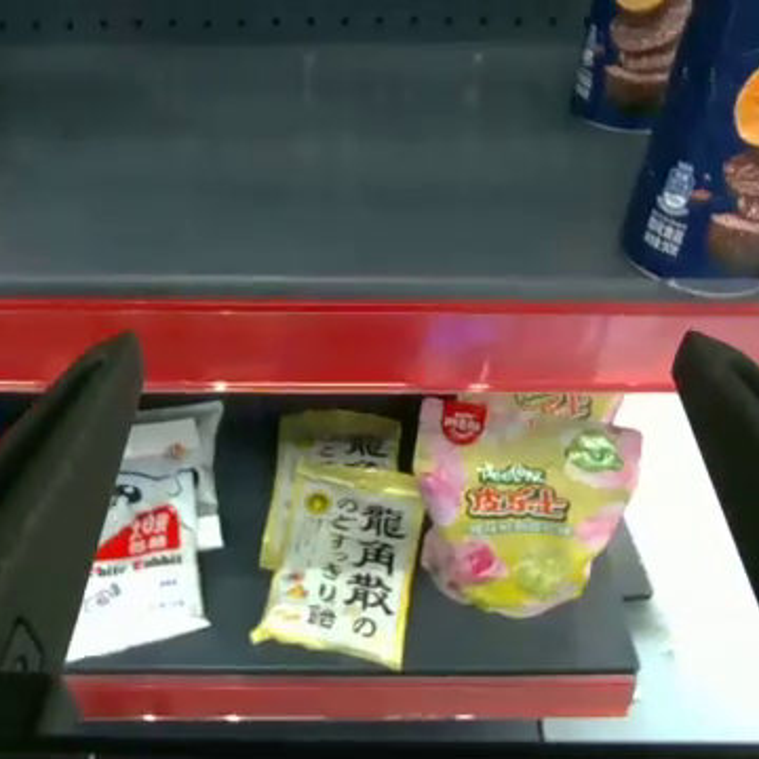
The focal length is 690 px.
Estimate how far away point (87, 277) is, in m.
0.295
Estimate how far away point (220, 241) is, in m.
0.316
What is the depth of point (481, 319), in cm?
29.3
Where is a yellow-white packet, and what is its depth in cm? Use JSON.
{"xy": [338, 608], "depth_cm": 63.0}
